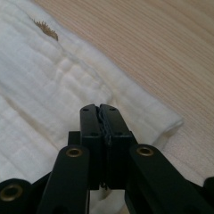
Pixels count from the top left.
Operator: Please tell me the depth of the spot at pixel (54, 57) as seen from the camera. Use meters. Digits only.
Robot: 0.120
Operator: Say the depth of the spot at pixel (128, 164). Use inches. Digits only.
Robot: 2.8
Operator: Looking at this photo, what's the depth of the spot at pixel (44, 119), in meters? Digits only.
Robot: 0.101
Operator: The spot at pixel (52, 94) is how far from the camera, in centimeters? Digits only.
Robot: 10.9
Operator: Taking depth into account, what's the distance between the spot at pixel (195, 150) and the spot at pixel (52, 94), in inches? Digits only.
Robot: 3.5
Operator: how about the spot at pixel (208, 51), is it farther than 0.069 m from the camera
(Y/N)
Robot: Y
